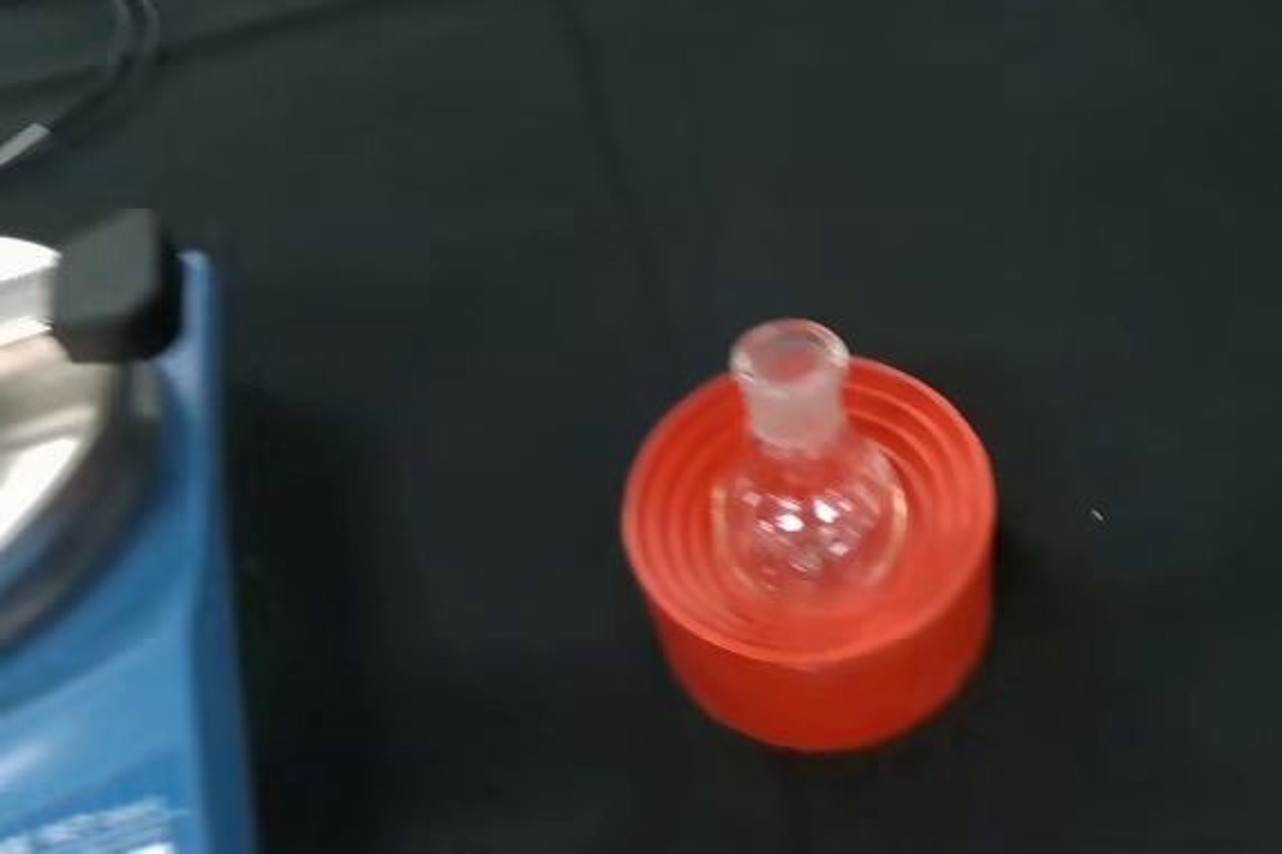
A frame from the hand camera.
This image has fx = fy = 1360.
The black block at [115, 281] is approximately 32 millimetres in width.
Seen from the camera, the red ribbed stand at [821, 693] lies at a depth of 336 millimetres.
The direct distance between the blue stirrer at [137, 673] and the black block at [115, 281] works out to 97 millimetres.
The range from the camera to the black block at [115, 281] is 345 millimetres.
